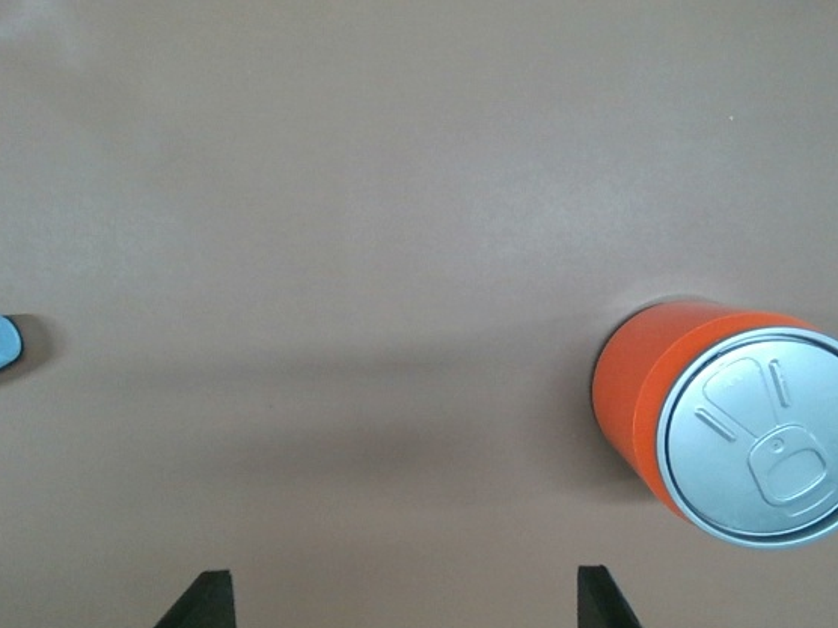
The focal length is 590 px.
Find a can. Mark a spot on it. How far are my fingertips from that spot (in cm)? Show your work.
Where the fingertips would meet: at (407, 576), depth: about 16.4 cm
Can: at (751, 420), depth: about 41.5 cm
Forward = object depth - fingertip depth = 41.5 - 16.4 = 25.1 cm
Right of the fingertips: about 23.0 cm
Down from the fingertips: about -1.9 cm
Total distance = sqrt(forward^2 + right^2 + down^2) = sqrt(25.1^2 + 23.0^2 + (-1.9)^2) = 34.1 cm
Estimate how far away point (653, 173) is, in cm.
58.1
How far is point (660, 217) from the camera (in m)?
0.59
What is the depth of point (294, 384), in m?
0.64
